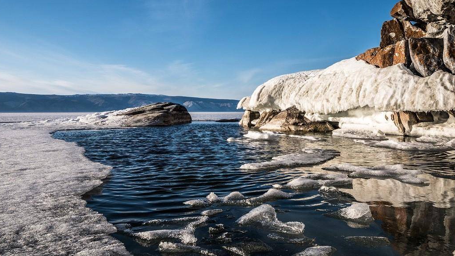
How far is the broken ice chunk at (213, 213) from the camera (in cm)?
427.5
